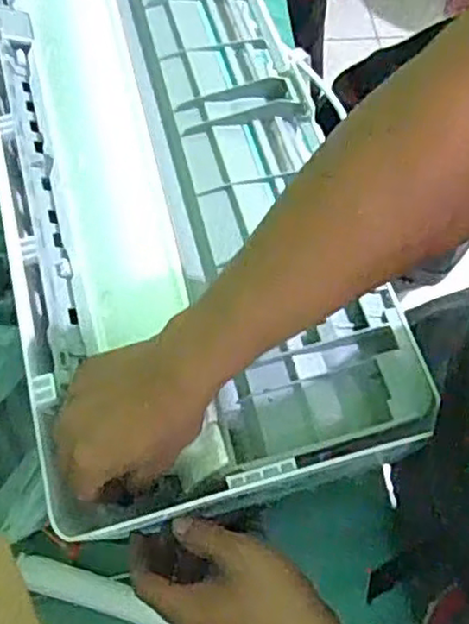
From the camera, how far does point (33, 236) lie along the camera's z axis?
57.8 cm

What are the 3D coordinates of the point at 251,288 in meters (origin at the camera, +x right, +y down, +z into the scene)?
(0.009, -0.013, 0.384)

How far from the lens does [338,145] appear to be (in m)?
0.354

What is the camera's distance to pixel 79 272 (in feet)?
1.876

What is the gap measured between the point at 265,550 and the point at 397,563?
6.33 inches

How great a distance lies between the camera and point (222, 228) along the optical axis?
0.536 meters

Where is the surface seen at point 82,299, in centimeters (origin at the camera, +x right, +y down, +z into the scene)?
(-12.8, -1.1, 56.7)

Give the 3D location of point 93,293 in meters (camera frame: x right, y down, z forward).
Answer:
(-0.115, -0.016, 0.553)

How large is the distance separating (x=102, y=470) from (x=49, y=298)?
0.596 ft

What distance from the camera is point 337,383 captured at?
19.18 inches

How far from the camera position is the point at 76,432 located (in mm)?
432

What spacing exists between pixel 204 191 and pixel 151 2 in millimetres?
220

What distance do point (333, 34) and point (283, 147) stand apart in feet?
4.672

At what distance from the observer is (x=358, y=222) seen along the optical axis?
0.354 meters

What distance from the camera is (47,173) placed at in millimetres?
621

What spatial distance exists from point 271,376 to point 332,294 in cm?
12.2

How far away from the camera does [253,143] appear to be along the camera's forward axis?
22.64 inches
